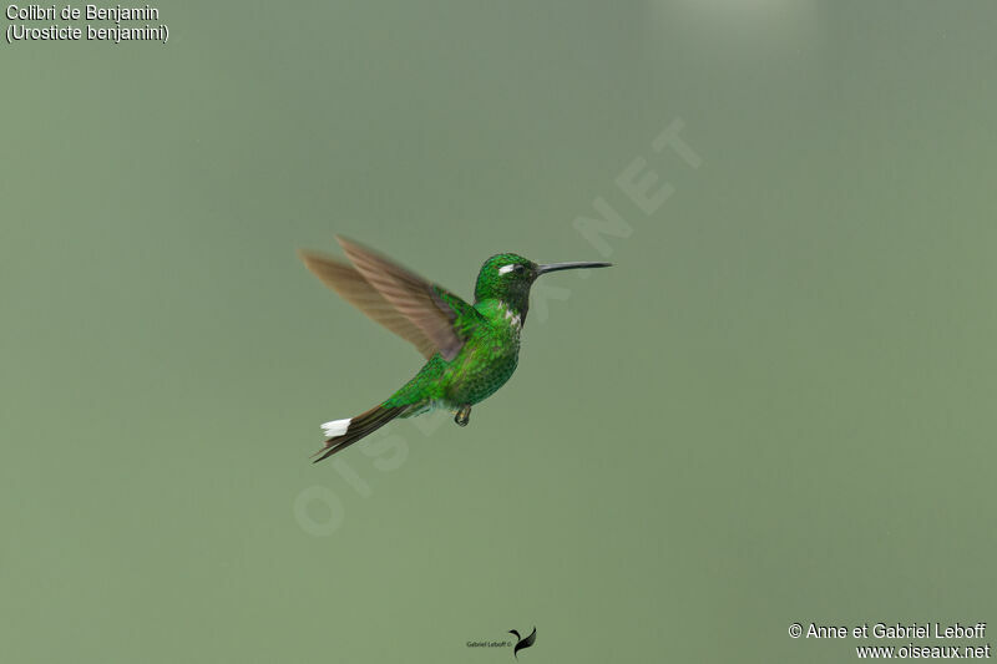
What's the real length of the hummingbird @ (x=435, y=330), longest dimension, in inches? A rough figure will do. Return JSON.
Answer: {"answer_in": 3}
